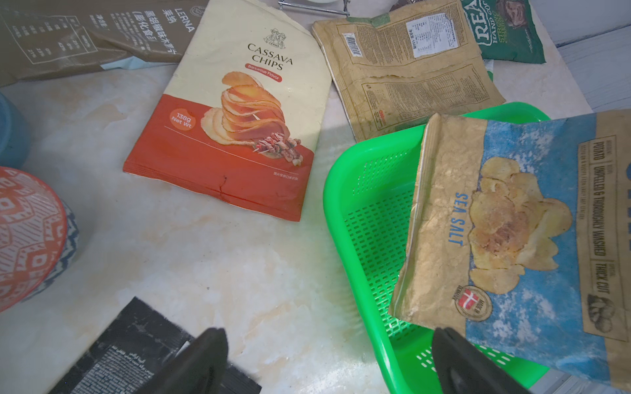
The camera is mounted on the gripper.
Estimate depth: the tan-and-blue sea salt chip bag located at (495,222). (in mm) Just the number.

211

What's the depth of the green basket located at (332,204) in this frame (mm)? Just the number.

202

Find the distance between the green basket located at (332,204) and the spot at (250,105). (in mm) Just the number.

180

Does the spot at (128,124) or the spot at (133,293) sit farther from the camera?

spot at (128,124)

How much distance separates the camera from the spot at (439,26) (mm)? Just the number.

394

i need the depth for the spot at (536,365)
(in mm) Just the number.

203

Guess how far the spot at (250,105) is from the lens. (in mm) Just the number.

295

